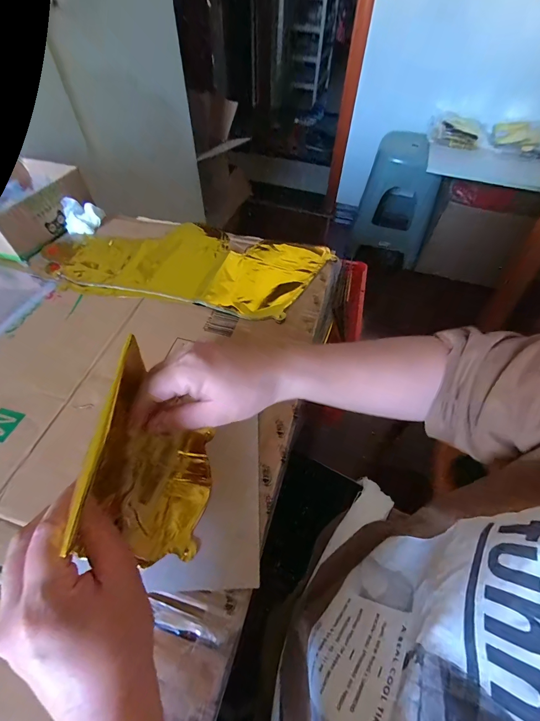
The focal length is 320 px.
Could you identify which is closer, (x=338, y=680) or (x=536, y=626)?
(x=536, y=626)

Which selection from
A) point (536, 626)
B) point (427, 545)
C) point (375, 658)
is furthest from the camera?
point (427, 545)

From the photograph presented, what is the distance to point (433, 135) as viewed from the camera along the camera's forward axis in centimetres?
159.1

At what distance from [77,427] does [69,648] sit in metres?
0.223

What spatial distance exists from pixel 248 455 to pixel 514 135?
7.271ft

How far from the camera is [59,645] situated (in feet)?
0.511

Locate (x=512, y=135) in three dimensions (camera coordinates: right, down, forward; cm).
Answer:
(124.3, -115.2, 163.3)

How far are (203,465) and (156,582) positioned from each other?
100 millimetres

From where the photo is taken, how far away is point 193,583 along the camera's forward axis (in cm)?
26.3

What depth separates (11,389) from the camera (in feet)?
1.194

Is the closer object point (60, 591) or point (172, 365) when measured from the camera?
point (60, 591)

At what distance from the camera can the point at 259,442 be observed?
337mm

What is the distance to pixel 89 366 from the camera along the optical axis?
1.243 ft

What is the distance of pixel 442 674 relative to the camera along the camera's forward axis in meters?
0.173

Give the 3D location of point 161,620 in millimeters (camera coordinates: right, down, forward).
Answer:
(-85, 204, 251)

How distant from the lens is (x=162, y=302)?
437 mm

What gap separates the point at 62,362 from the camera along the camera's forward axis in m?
0.383

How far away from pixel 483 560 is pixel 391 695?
119 millimetres

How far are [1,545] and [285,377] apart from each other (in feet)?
0.925

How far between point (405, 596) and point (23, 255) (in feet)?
2.189

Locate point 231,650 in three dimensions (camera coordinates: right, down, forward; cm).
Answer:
(-2.9, 22.1, 24.3)

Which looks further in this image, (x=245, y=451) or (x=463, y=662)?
(x=245, y=451)

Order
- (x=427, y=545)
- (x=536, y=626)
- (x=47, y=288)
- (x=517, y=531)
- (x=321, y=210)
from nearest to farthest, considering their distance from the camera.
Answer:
(x=536, y=626) < (x=517, y=531) < (x=427, y=545) < (x=47, y=288) < (x=321, y=210)
